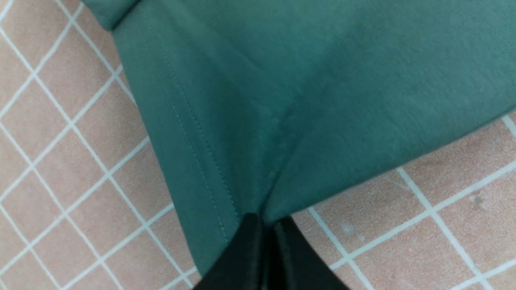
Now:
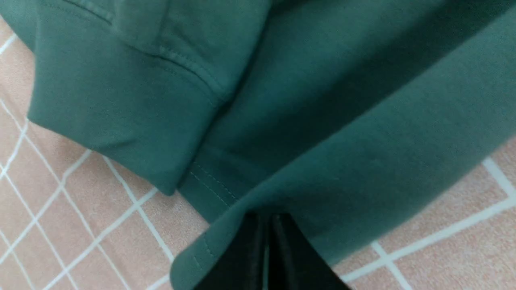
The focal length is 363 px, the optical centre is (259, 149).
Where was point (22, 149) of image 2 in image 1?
[68, 41]
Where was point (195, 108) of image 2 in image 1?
out of view
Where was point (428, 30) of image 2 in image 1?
out of view
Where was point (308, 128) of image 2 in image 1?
out of view
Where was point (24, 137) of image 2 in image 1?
[73, 26]
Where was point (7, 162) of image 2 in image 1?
[42, 61]
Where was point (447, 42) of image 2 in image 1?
out of view
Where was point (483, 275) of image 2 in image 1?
out of view
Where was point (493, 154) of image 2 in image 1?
out of view
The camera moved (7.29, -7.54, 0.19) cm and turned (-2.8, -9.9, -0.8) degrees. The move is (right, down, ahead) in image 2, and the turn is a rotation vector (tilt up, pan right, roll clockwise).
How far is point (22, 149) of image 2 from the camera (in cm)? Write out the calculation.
Match in image 1: (68, 41)
Lens distortion: small
With the camera's turn undone = (68, 41) rotated by (2.8, 9.9, 0.8) degrees = (141, 28)
Parallax in y = 28 - 149 = -121 px
Pixels from centre = 28 - 149 = -121 px
Depth = (focal length * move down - pixels from centre * move ahead) / parallax = (363 * (-7.54) - (-121) * 0.19) / (-121) = (-2737.02 - (-22.99)) / (-121) = -2714.03 / (-121) = 22.4 cm
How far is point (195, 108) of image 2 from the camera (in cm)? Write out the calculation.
Match in image 1: out of view, so can't triangulate
Depth ≈ 13.4 cm
